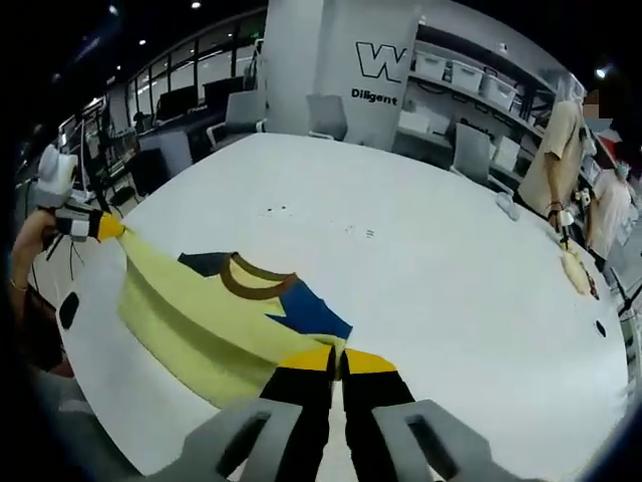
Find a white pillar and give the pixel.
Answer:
(331,60)

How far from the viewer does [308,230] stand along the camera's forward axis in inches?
16.55

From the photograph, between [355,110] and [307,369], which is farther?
[355,110]

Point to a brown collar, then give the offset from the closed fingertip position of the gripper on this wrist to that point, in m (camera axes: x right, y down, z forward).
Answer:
[251, 281], offset (-0.141, -0.007, 0.190)

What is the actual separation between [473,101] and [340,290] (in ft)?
8.692

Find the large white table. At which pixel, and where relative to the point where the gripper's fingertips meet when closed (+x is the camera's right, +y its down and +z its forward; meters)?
[450, 271], offset (0.225, -0.015, 0.248)

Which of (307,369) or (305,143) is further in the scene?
(305,143)

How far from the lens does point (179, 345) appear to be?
0.533 ft

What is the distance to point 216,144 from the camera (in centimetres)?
171.2

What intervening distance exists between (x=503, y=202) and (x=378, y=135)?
1976 millimetres

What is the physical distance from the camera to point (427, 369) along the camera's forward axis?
9.51 inches

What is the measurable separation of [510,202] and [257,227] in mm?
894

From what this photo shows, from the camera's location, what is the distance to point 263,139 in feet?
2.834

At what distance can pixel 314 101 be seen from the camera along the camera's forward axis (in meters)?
1.533

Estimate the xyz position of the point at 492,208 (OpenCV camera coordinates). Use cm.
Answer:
(59.5, -16.1, 61.6)

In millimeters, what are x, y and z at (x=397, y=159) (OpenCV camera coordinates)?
(269, -382, 789)

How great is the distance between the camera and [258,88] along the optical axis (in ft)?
5.594

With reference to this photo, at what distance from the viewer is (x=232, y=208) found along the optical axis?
1.492 ft

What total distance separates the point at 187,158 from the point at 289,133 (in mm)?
1197

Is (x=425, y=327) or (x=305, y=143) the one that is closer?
(x=425, y=327)
